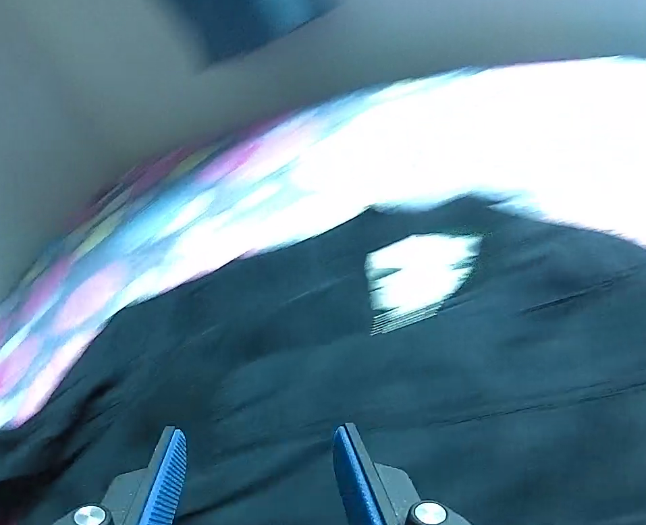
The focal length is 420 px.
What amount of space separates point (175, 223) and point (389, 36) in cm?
49.8

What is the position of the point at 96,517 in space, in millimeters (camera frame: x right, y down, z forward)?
(-44, 49, 61)

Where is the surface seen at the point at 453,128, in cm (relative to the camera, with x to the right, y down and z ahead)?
(14.4, -14.8, 42.1)

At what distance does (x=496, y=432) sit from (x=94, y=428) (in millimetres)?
297

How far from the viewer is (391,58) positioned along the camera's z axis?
692mm

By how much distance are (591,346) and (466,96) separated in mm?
377

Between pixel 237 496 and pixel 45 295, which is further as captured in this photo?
pixel 45 295

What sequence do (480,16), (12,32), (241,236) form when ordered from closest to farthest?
(241,236) → (480,16) → (12,32)

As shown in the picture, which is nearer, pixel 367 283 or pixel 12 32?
pixel 367 283

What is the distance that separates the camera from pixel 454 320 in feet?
0.791

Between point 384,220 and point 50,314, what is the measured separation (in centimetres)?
53.6

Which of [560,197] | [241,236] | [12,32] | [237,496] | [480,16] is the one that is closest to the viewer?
[237,496]

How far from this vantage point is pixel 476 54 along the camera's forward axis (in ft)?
2.043

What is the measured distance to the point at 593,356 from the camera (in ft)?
0.576

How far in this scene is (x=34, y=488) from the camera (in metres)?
0.233

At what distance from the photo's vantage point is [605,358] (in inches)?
6.77

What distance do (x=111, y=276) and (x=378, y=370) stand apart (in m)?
0.454

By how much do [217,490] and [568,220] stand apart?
0.291 meters

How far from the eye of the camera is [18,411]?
375mm

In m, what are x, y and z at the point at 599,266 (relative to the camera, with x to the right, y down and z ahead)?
(0.170, -0.006, 0.214)

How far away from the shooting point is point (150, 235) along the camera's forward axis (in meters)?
0.585

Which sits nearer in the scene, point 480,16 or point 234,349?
point 234,349

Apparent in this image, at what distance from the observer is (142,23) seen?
2.642ft
